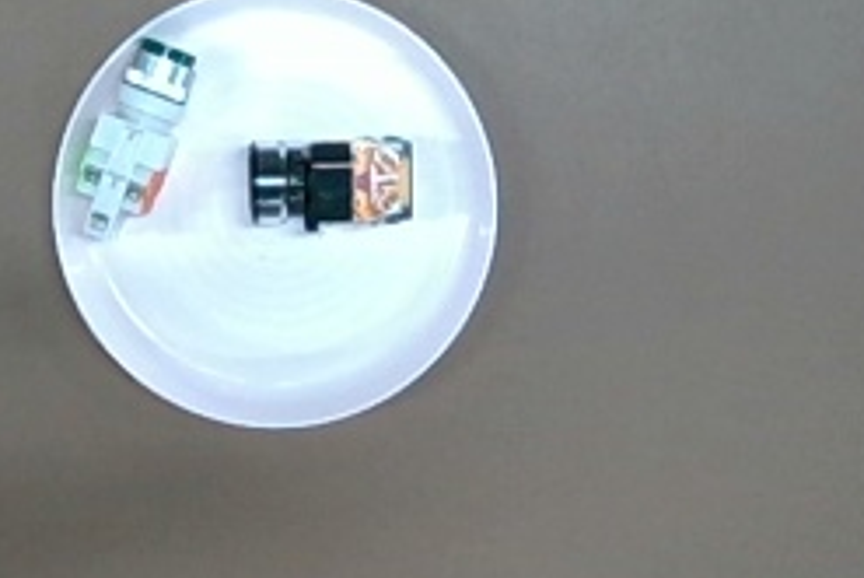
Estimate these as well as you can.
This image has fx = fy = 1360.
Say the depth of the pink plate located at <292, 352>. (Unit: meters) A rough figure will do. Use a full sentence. From the lens, the pink plate located at <292, 352> is about 0.59 m away.
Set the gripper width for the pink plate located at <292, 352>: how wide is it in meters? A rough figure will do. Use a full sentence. To fit around the pink plate located at <292, 352>, the fingers should spread 0.19 m.
